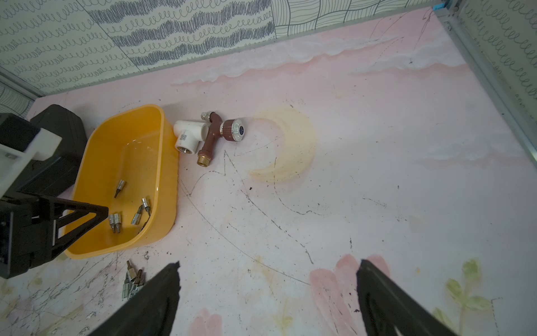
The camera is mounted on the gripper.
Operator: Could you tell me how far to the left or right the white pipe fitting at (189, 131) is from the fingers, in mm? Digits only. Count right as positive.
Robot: -148
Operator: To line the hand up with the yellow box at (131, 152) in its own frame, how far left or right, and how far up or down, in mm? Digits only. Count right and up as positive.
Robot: (-295, -73)
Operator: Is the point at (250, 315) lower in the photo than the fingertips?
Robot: yes
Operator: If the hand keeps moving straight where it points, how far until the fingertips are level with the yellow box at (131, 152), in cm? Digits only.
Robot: 31.1
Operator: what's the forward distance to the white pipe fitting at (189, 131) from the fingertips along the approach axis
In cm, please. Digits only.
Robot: 28.0
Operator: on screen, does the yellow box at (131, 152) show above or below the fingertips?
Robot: above
